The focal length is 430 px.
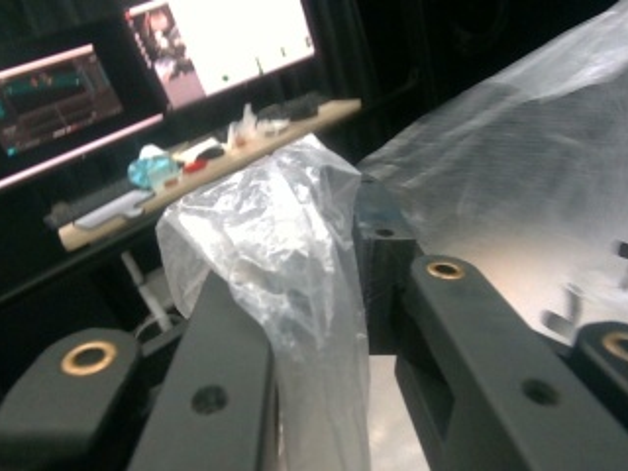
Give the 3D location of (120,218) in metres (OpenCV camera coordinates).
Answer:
(-0.483, -0.042, 1.046)

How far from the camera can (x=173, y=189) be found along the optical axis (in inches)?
44.85

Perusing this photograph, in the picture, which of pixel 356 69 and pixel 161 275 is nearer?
pixel 161 275

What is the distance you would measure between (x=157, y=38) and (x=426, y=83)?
905mm

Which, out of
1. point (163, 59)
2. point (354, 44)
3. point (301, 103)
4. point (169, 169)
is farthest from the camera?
point (354, 44)

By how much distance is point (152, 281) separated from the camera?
1.541 meters

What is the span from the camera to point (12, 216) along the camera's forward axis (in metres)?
1.416

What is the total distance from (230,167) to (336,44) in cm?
89.7

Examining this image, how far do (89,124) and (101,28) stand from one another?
0.298 meters

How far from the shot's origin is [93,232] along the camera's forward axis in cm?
102.1

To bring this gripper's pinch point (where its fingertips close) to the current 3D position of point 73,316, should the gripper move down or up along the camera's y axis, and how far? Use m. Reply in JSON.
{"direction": "down", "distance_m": 0.300}

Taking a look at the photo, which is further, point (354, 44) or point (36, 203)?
point (354, 44)

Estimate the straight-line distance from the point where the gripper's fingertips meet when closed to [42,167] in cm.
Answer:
142.5

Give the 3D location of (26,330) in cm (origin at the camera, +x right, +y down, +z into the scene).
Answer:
(-102.8, 34.0, 147.6)

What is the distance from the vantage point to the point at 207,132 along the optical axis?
5.237 feet

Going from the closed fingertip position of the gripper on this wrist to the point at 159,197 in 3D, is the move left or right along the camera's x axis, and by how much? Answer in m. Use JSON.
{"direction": "left", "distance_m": 0.410}

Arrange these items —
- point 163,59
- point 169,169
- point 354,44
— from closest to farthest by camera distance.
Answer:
point 169,169, point 163,59, point 354,44

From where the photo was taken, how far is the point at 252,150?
1262 millimetres

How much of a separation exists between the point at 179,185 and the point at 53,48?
0.584 metres

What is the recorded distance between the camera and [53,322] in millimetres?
1495

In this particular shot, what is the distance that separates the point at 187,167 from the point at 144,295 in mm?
552

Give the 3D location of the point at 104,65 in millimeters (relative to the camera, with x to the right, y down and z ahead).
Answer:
(-660, -536, 1316)

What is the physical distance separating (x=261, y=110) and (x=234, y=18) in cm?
36.9

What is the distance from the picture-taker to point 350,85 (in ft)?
6.023

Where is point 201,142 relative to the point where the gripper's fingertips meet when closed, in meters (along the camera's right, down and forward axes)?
(-0.403, -0.327, 1.394)

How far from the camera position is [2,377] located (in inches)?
59.34

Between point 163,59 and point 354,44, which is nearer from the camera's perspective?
point 163,59
